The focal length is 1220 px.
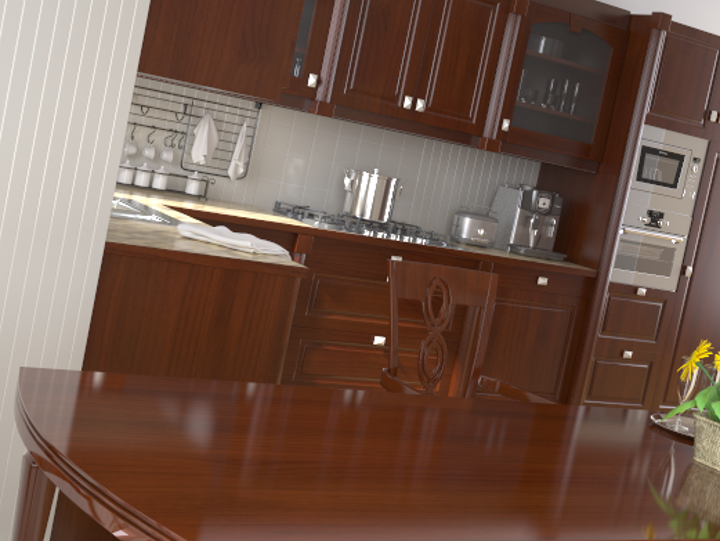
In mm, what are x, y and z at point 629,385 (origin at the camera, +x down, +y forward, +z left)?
(562, 5931, -1321)

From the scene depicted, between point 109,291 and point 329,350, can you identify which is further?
point 329,350

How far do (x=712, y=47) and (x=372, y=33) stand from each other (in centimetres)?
183

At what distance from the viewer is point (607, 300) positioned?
577 cm

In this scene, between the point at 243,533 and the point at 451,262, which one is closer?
the point at 243,533

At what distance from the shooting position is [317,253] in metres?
4.95

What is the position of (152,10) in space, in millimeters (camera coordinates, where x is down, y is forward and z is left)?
(-668, 3166, 531)

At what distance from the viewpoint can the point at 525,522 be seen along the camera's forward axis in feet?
5.36

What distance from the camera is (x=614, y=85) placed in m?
5.67

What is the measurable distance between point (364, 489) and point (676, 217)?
14.9 feet

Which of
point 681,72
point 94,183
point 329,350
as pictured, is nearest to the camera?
point 94,183

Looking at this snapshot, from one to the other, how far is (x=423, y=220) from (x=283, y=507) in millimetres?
4394

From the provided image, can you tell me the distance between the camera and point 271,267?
3444mm

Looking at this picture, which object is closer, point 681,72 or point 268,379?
point 268,379

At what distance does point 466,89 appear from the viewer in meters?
5.28

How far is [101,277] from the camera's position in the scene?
10.6ft

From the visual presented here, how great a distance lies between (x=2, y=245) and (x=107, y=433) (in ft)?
4.21

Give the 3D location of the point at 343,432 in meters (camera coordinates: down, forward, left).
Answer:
(0.25, 1.93, 0.02)

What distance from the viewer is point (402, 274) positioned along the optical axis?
9.63 ft

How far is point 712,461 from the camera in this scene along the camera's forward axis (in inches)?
86.3

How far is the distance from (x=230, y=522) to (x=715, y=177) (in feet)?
16.3

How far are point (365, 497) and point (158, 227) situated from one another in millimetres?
2275

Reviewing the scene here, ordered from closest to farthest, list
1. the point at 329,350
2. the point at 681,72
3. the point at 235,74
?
the point at 235,74 < the point at 329,350 < the point at 681,72
